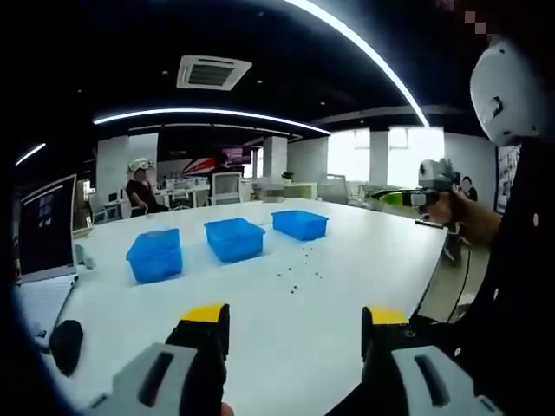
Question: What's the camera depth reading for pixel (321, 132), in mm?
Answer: 4673

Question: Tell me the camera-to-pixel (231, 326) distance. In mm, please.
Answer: 200

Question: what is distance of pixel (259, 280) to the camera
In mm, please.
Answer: 312

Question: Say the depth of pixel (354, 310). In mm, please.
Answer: 231

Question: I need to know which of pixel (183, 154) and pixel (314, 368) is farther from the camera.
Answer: pixel (183, 154)

